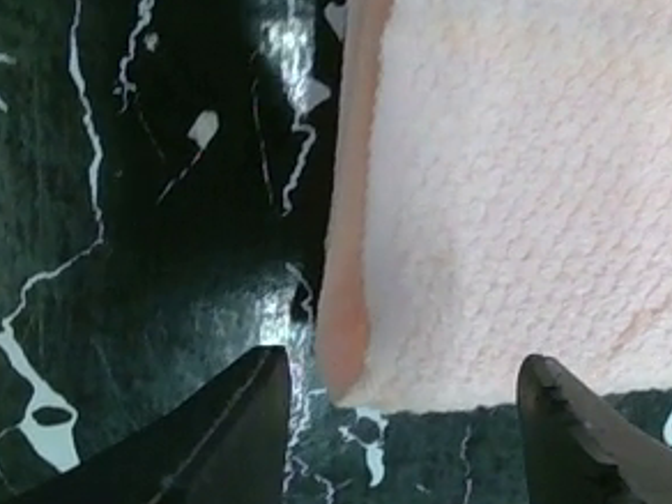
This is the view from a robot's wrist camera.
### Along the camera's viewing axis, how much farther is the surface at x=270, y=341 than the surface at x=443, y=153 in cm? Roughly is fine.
3 cm

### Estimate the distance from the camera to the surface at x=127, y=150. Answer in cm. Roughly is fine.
17 cm

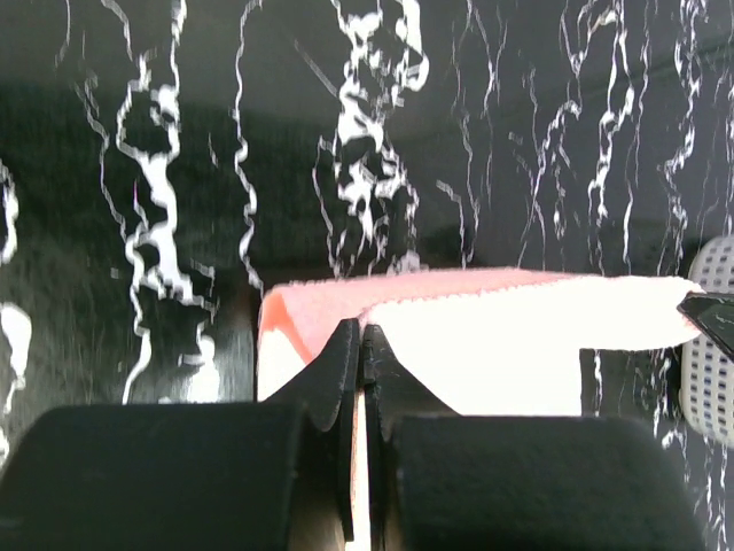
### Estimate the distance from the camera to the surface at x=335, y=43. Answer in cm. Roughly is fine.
22 cm

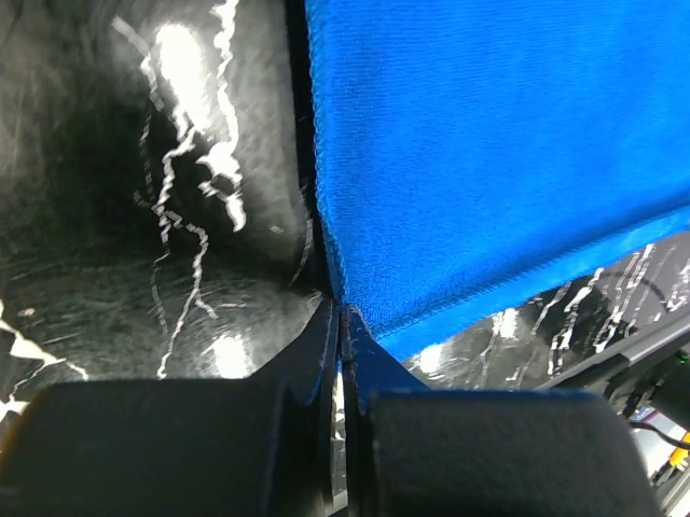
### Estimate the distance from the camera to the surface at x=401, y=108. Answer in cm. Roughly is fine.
13 cm

